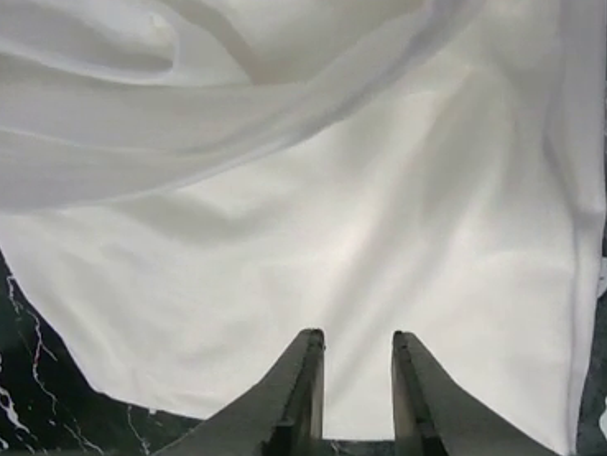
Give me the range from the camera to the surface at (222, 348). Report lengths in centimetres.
25.2 cm
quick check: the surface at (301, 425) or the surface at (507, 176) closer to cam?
the surface at (301, 425)
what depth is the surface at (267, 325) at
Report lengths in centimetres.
23.3 cm
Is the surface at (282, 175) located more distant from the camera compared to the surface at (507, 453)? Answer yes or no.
yes
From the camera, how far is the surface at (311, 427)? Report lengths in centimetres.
9.8 cm
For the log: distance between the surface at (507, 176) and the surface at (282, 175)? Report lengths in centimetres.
6.5 cm
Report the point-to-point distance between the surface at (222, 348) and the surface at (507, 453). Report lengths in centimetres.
18.7 cm
